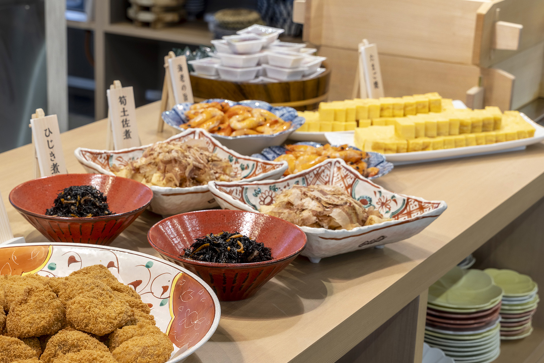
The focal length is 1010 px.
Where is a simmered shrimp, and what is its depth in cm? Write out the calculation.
Position in the image: (233, 119)
Edges: (184, 115), (290, 125)
Apparent span = sqrt((290 - 184)**2 + (125 - 115)**2) = 106 px
Physical span ~ 16.9 cm
Depth = focal length * physical span / apparent span = 1010 * 16.9 / 106 = 161.0 cm
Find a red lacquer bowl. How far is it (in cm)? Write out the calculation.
Position in the image: (229, 273)
Edges: (148, 238), (297, 254)
Apparent span = sqrt((297 - 148)**2 + (254 - 238)**2) = 150 px
Physical span ~ 17.4 cm
Depth = focal length * physical span / apparent span = 1010 * 17.4 / 150 = 117.2 cm
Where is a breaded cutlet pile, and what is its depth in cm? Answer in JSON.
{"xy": [35, 331], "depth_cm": 97.6}
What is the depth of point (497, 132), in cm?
166.5
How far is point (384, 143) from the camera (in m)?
1.595
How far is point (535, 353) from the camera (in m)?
1.731
